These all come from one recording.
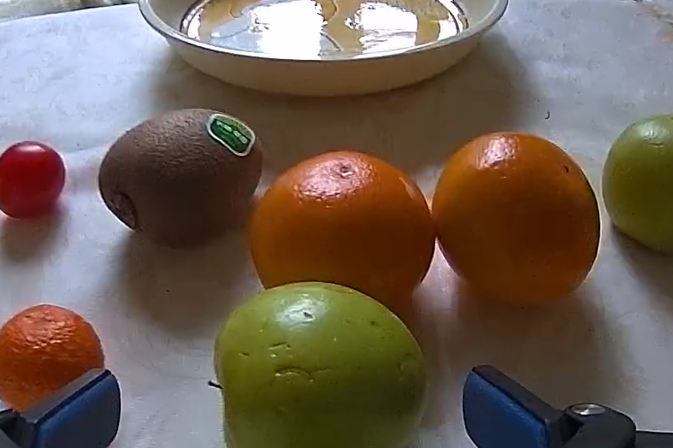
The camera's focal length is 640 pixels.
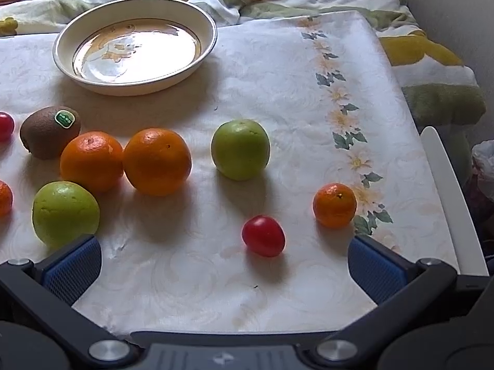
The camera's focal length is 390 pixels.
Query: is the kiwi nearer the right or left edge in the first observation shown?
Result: left
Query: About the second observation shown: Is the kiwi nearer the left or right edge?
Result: left
